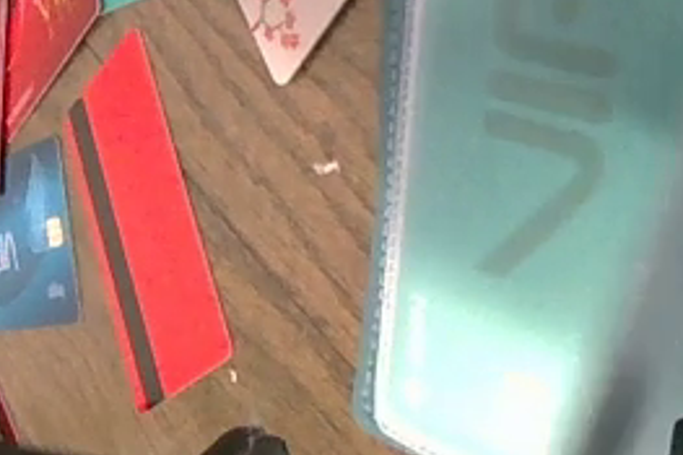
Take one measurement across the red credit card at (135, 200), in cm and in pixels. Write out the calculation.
Real span ≈ 8.5 cm
Edge pixels: (99, 70), (187, 386)
Apparent span = sqrt((187 - 99)^2 + (386 - 70)^2) = 328 px
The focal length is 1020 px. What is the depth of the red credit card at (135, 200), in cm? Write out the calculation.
Distance = focal length * real span / apparent span = 1020 * 8.5 / 328 = 26.4 cm
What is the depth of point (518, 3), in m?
0.143
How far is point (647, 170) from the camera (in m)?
0.130
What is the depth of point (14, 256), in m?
0.320
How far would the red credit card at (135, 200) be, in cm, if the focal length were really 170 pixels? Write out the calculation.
Distance = focal length * real span / apparent span = 170 * 8.5 / 328 = 4.4 cm
